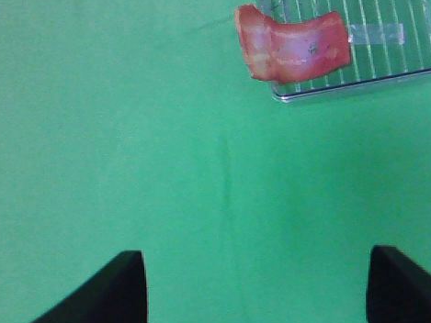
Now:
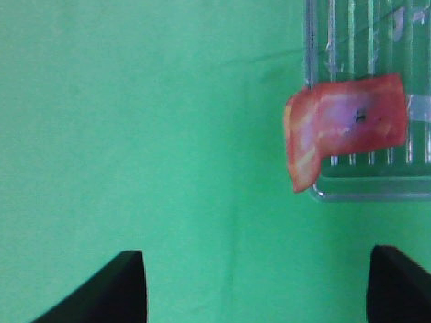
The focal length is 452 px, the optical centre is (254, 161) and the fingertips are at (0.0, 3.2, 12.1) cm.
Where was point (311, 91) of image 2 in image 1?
[259, 13]
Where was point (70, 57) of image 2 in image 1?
[83, 41]
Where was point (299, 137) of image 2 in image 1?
[250, 38]
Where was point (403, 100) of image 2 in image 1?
[344, 29]
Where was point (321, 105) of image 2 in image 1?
[276, 36]
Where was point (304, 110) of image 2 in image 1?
[253, 22]
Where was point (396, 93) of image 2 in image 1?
[337, 25]
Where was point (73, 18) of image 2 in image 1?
[84, 12]
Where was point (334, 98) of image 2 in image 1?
[288, 36]
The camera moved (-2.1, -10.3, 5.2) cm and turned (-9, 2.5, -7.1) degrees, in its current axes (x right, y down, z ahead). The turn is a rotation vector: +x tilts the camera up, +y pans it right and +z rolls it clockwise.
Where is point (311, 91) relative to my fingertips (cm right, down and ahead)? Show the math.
Same point in image 1: (259, 13)
Lens distortion: small
With the camera's turn undone = (259, 13) rotated by (9, -2.5, 7.1) degrees = (263, -70)
Shift in y = -70 - 91 = -161 px
Pixels from centre = -70 - 161 = -231 px
Depth = (focal length * move down - pixels from centre * move ahead) / shift = (452 * (-10.3) - (-231) * 5.2) / (-161) = (-4655.6 - (-1201.2)) / (-161) = -3454.4 / (-161) = 21.5 cm
Right of the camera = (x - centre x) * depth / focal length = (311 - 254) * 21.5 / 452 = 2.7 cm
Down from the camera = (y - centre y) * depth / focal length = (91 - 161) * 21.5 / 452 = -3.3 cm
Offset = (right, down, depth) - fingertips = (2.7, -3.3, 21.5) - (0.0, 3.2, 12.1) = (2.7, -6.5, 9.4) cm
Would closing now pinch that exact spot? no
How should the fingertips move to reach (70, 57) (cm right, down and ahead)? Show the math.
Same point in image 1: (83, 41)
Lens distortion: small
With the camera's turn undone = (83, 41) rotated by (9, -2.5, 7.1) degrees = (71, -66)
Shift in y = -66 - 57 = -123 px
Pixels from centre = -66 - 161 = -227 px
Depth = (focal length * move down - pixels from centre * move ahead) / shift = (452 * (-10.3) - (-227) * 5.2) / (-123) = (-4655.6 - (-1180.4)) / (-123) = -3475.2 / (-123) = 28.3 cm
Right of the camera = (x - centre x) * depth / focal length = (70 - 254) * 28.3 / 452 = -11.5 cm
Down from the camera = (y - centre y) * depth / focal length = (57 - 161) * 28.3 / 452 = -6.5 cm
Offset = (right, down, depth) - fingertips = (-11.5, -6.5, 28.3) - (0.0, 3.2, 12.1) = (-11.5, -9.7, 16.2) cm
Would closing now pinch that exact spot? no
